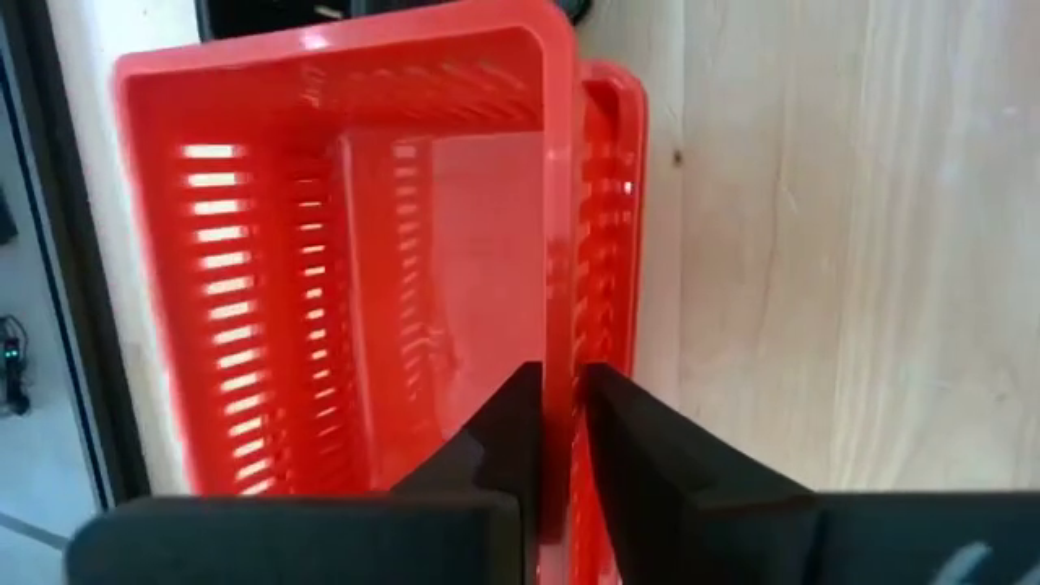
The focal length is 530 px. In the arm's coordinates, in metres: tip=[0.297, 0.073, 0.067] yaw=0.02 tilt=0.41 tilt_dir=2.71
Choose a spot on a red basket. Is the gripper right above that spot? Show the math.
Red basket: pixel (384, 160)
Going straight down, the gripper lands at: (639, 314)
Gap right in the image ≈ -0.078 m
Gap up in the image ≈ 0.053 m
Image right, in the arm's axes = (cos(yaw), sin(yaw)) = (cos(0.02), sin(0.02)) = (1.000, 0.020)
Image up, in the arm's axes = (-sin(yaw), cos(yaw)) = (-0.020, 1.000)
Move = gap right × image right + gap up × image up = -0.078 × (1.000, 0.020) + 0.053 × (-0.020, 1.000) = (-0.079, 0.051) m
New position = tip + move = (0.297, 0.073) + (-0.079, 0.051) = (0.218, 0.124) m
Distance to move = √((-0.079)² + 0.051²) = 0.094 m
Lined up (within 0.02 m)? 0.094 ≥ 0.02, so no
